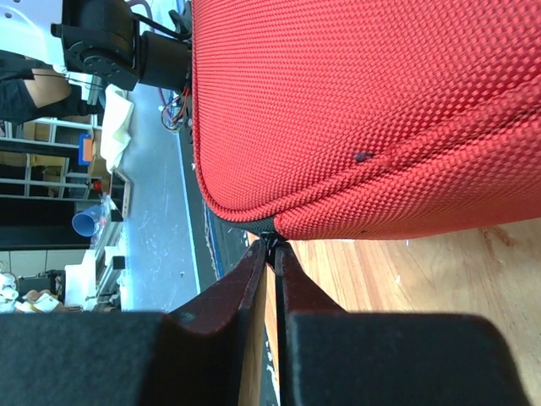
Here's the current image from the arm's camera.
From the viewpoint, the point at (507,266) is farther than the point at (263,187) by approximately 21 millimetres.
Of the point at (370,265) and the point at (204,94), the lower depth value goes to the point at (204,94).
Relative to the camera, the point at (393,327) sits at a depth of 32 millimetres.
Measured point to point, the point at (370,265) and the point at (393,327) are 185 millimetres apart.
The point at (485,152) lies at roughly 79 millimetres from the camera.
